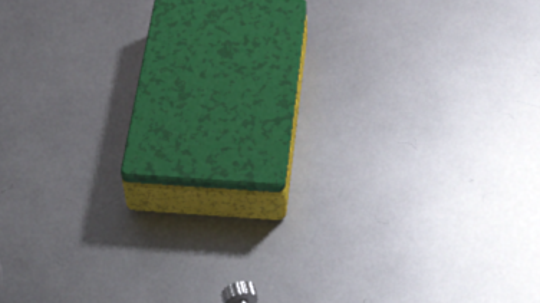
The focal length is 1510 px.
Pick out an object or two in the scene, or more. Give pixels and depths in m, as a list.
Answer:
- sponge (217, 105): 0.644 m

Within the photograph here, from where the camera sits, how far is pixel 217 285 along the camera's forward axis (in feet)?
2.036

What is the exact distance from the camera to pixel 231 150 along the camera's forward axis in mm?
629

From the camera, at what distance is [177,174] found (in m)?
0.622

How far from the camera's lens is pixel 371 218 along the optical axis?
2.095ft

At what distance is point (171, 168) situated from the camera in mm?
624
